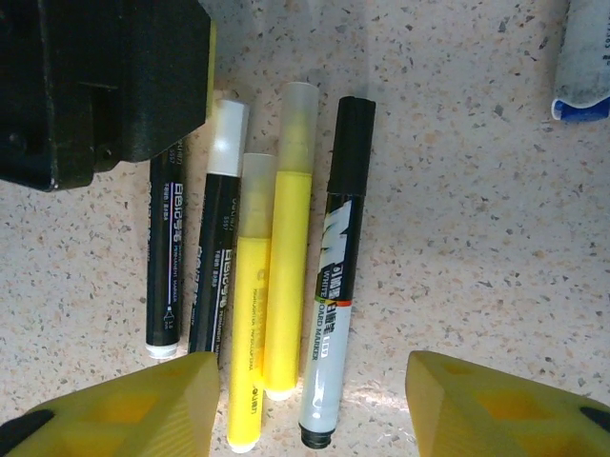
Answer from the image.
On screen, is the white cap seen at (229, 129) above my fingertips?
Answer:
yes
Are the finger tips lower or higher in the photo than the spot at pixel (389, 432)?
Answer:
higher
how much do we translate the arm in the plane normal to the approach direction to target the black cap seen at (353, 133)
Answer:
0.6 in right, 1.7 in up
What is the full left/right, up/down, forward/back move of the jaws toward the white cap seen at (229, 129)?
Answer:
1.3 in left, 1.7 in up, 3.5 in forward
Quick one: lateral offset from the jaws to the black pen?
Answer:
2.6 in left
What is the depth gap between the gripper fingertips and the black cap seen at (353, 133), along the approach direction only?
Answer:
3.1 in
